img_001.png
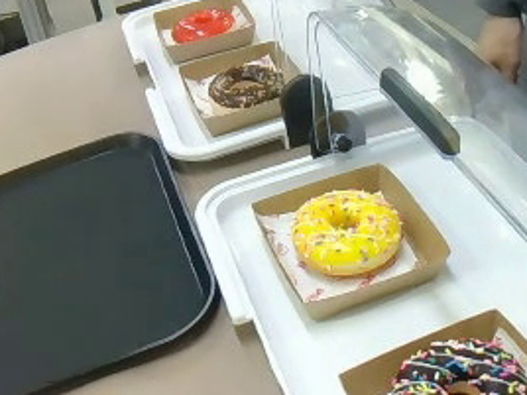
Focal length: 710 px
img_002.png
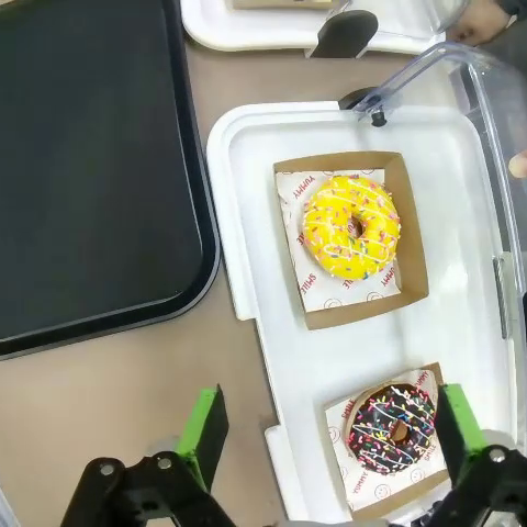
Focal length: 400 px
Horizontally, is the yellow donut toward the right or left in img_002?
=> Right.
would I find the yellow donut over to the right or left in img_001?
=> Right.
